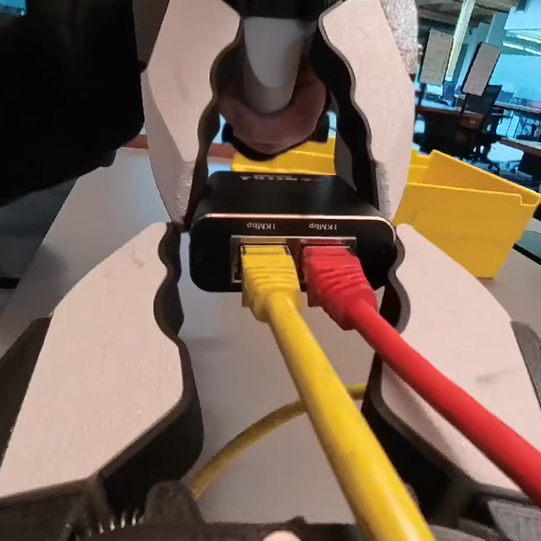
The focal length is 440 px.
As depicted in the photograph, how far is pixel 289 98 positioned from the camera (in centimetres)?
20.5

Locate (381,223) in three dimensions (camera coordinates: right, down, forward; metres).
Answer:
(0.029, -0.012, 0.111)

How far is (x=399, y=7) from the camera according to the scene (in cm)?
16.1

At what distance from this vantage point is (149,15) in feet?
0.493

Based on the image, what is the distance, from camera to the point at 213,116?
0.473 feet

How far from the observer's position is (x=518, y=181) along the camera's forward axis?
4.634 m

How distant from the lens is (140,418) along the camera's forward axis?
7.2cm

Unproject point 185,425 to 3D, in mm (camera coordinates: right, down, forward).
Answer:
(-14, 25, 73)

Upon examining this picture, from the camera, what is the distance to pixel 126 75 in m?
0.253

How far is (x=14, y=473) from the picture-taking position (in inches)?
2.54

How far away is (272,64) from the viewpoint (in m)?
0.188

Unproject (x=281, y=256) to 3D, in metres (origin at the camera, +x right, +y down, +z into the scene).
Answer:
(0.003, -0.004, 0.105)
